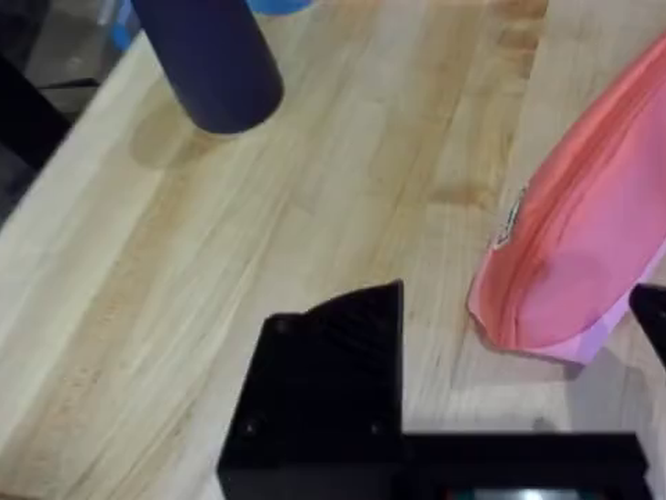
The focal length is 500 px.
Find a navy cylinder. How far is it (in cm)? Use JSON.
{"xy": [203, 32], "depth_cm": 30.1}
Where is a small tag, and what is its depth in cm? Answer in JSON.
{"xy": [505, 235], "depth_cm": 24.2}
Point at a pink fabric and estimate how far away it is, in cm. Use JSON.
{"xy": [619, 181], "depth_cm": 24.2}
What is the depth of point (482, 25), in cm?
40.2
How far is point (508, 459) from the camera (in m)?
0.09
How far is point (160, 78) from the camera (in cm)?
39.2
